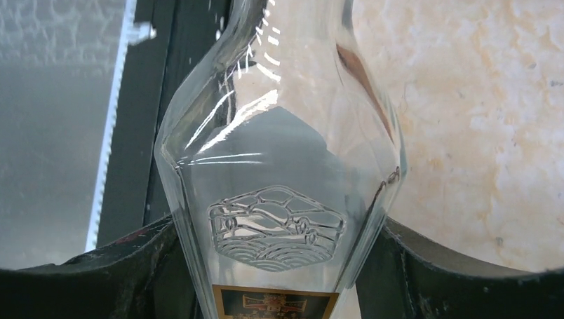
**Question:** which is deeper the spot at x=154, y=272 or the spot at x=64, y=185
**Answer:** spot at x=64, y=185

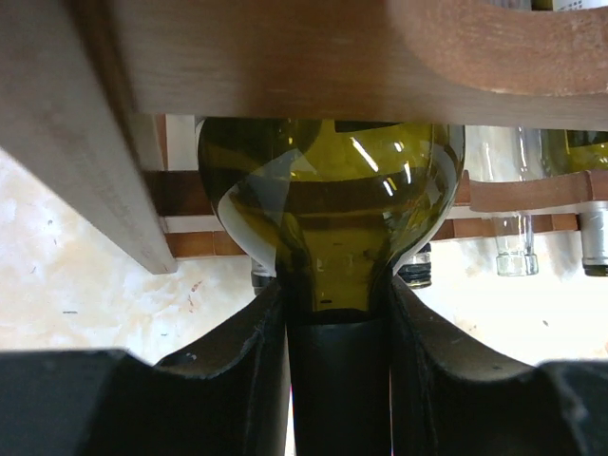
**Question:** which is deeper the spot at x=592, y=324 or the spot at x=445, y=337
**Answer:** spot at x=592, y=324

